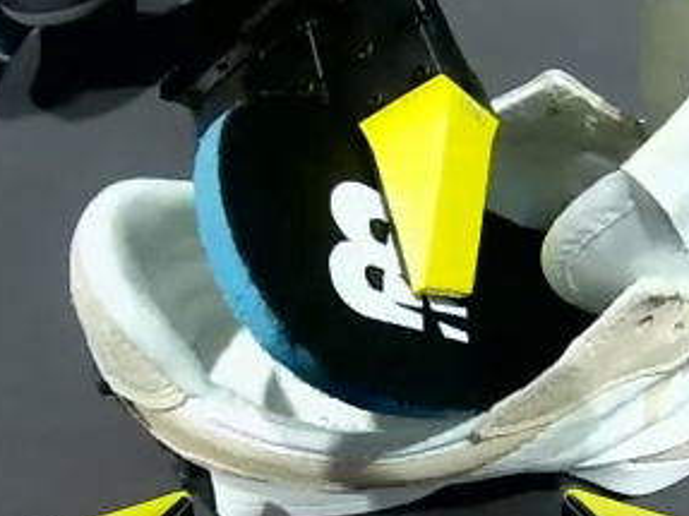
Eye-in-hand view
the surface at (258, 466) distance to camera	10.6 centimetres
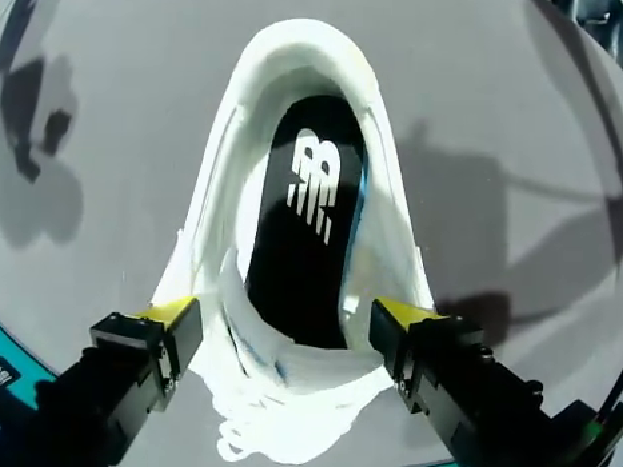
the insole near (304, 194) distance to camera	15.2 centimetres
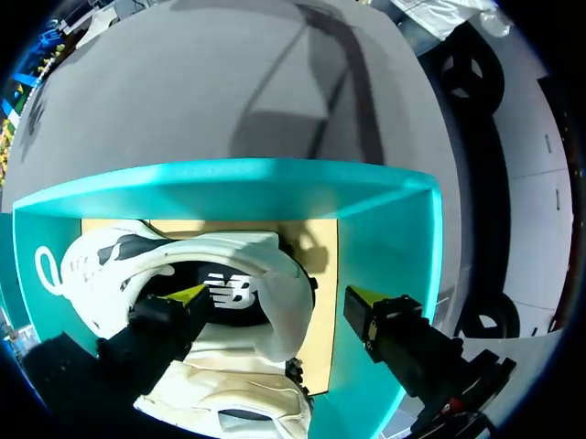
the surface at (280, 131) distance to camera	21.2 centimetres
